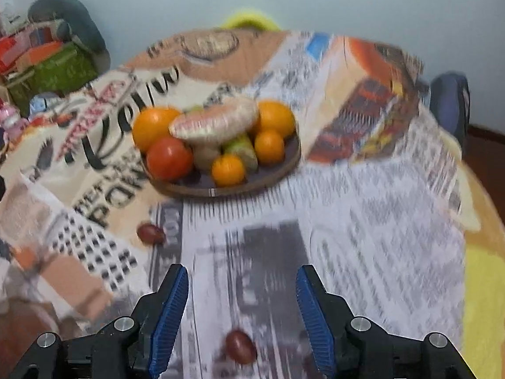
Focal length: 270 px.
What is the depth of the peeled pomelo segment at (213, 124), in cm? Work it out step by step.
Physical size ≈ 9.2 cm
Endpoints: (177, 138), (258, 108)
Size in the image = √((258 - 177)² + (138 - 108)²) = 86 px
Distance from the camera = focal length · physical size / size in the image = 270 · 9.2 / 86 = 28.9 cm
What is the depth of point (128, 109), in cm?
40.5
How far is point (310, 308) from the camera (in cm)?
9.1
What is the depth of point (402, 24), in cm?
92.9
